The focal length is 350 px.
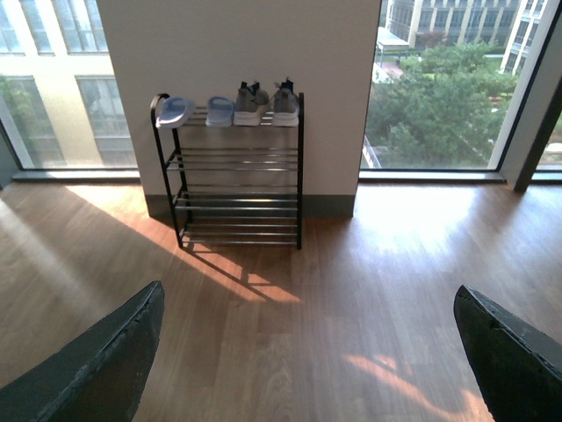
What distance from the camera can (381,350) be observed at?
0.957 metres

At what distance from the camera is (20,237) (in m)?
1.413

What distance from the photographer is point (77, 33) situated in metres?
1.452

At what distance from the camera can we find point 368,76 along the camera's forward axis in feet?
3.914

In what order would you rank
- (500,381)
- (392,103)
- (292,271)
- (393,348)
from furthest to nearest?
1. (392,103)
2. (292,271)
3. (393,348)
4. (500,381)

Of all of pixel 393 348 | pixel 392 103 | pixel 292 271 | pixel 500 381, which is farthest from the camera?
pixel 392 103

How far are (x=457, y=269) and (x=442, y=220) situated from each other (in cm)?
31.4

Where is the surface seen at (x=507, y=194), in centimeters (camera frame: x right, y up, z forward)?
(109.0, 9.9, 166.7)

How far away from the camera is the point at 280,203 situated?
4.733 ft

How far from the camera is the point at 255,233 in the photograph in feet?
4.521

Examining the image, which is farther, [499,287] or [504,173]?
[504,173]

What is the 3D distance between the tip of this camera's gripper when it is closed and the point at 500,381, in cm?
5.0

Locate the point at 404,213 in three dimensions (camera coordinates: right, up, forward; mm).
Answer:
(542, 9, 1537)

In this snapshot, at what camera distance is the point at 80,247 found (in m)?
1.356

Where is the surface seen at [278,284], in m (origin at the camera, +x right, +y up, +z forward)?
(-0.008, -0.230, 1.167)

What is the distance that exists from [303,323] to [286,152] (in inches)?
24.84

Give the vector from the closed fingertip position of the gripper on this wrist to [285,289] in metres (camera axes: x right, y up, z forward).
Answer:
(0.007, -0.221, 1.047)

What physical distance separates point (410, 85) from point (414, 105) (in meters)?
0.093

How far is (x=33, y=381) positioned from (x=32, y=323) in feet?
4.097

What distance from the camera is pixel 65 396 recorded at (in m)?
0.060

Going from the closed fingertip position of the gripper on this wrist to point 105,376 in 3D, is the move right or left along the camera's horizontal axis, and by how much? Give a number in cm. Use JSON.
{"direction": "left", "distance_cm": 4.4}

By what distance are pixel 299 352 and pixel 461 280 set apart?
632 mm

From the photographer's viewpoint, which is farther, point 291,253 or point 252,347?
point 291,253

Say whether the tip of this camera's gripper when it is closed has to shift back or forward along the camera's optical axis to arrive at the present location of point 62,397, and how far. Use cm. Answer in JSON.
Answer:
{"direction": "back", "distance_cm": 4.0}

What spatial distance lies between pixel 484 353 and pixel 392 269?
3.952 ft

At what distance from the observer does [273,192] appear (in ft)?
4.643

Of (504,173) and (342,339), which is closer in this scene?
(342,339)
